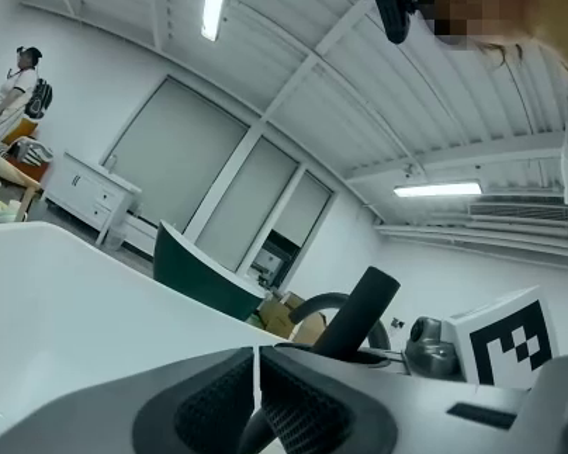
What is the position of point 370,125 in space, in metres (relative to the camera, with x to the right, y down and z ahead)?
(1.086, -1.257, 2.496)

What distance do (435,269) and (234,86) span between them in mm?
4187

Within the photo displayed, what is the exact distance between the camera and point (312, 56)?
1.805 m

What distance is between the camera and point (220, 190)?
303.3 centimetres

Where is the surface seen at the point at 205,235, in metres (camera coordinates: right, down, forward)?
(-1.166, 0.119, 3.040)

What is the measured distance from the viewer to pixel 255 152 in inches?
130.08

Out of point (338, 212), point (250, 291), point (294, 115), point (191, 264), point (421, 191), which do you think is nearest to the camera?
point (191, 264)

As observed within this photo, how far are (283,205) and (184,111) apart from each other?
214.9 cm

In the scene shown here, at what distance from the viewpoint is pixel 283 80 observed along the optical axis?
249.4 cm

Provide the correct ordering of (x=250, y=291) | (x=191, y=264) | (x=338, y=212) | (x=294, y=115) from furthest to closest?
(x=338, y=212) > (x=294, y=115) > (x=250, y=291) > (x=191, y=264)

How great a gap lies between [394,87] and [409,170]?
3.066ft

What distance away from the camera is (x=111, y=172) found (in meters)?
2.358

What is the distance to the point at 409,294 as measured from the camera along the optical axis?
3.220m

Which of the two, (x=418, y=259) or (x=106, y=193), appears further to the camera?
(x=418, y=259)

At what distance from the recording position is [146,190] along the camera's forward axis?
269.5cm

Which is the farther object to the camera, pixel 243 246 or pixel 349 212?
pixel 349 212

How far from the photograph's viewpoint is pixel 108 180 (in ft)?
6.440

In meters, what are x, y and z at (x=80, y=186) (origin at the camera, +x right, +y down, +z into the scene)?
(-2.318, -0.532, 1.808)

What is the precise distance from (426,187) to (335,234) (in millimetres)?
1752

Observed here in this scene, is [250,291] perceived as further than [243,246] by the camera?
No

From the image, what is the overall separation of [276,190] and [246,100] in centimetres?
146.8

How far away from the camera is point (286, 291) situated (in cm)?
346.1

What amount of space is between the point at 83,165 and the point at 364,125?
3440 millimetres
